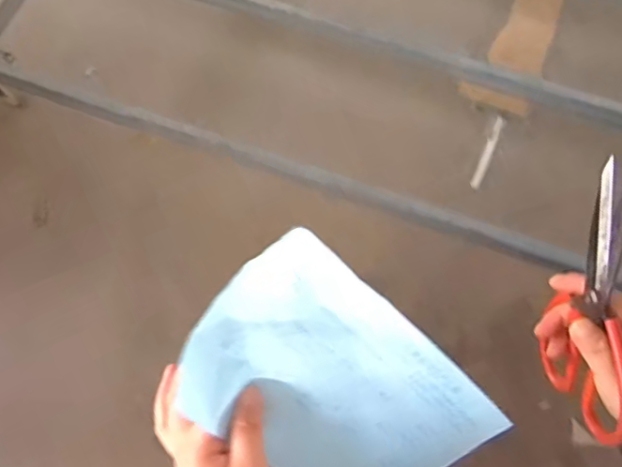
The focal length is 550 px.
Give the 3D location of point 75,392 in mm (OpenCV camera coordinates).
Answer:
(-578, 391, 1335)

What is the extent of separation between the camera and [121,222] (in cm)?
143.3

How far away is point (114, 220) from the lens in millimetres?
1429

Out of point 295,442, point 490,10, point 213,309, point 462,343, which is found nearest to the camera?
point 213,309

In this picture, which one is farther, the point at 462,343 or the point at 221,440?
the point at 462,343

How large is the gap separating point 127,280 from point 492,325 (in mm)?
914

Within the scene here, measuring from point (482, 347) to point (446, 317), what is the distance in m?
0.11

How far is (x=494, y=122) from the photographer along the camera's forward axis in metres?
1.50

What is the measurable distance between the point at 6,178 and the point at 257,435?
4.527 ft

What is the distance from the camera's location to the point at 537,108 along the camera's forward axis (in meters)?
1.38

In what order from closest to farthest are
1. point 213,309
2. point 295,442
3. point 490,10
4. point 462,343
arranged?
1. point 213,309
2. point 295,442
3. point 462,343
4. point 490,10

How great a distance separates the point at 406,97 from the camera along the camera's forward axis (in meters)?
1.50

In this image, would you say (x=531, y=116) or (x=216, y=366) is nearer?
(x=216, y=366)

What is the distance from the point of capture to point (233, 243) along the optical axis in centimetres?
144.8

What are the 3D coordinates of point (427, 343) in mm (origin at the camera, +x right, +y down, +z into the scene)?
(76, 72, 353)

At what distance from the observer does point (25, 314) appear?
4.491ft

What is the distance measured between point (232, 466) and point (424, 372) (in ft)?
0.45

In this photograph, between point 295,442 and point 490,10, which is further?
point 490,10

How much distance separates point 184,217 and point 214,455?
1186 millimetres

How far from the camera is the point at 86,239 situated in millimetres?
1410

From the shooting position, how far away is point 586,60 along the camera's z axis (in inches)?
63.24

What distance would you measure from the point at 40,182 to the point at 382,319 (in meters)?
1.33

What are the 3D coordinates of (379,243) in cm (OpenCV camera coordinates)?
(16.8, 2.5, 133.4)
